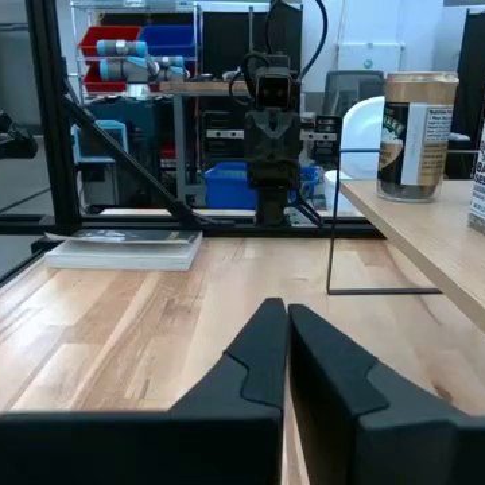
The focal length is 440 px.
Operator: Where in 3D space is the tan-lidded jar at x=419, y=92, relative to the camera? Use the camera axes x right, y down, z forward and give the answer in cm.
Robot: [14.5, -13.0, 36.4]
